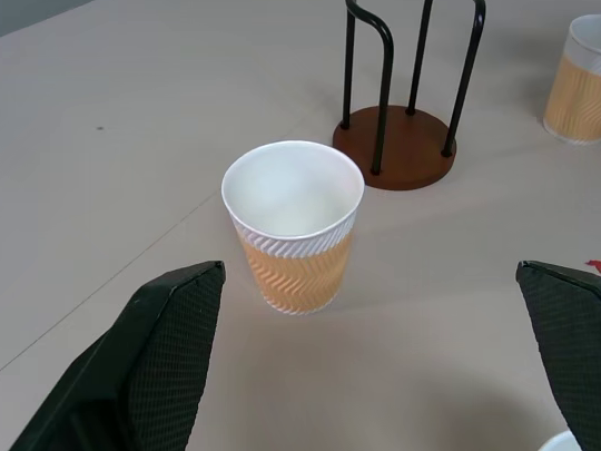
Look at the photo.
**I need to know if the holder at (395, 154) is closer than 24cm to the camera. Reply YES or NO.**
NO

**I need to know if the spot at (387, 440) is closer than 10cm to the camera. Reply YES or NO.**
NO

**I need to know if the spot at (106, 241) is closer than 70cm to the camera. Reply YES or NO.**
YES

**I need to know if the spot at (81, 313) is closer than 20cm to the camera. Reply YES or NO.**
NO

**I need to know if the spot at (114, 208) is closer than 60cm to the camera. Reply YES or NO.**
YES

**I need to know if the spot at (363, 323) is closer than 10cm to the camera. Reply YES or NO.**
NO

